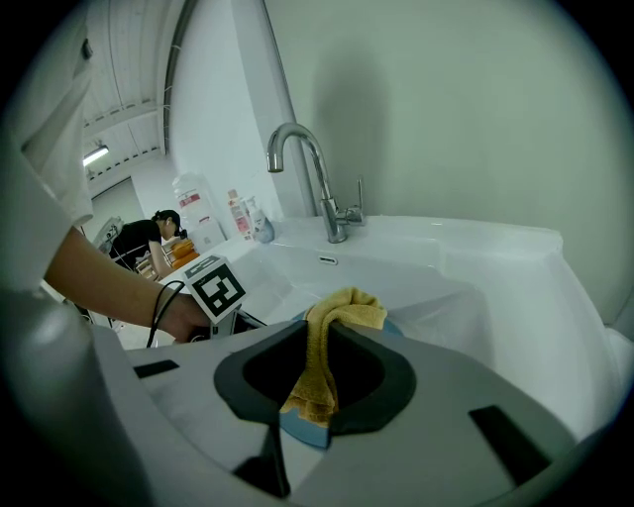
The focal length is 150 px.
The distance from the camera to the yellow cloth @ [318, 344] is 3.9 in.
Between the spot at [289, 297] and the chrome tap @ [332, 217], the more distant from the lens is the spot at [289, 297].
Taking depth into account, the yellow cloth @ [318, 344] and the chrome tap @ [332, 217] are 10.8 in apart.
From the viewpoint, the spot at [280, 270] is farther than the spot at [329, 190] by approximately 6.9 in.
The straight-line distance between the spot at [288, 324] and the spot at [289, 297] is 13.8 in.
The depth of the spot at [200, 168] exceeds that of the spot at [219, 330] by 30.5 in.
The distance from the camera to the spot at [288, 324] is 3.8 in.
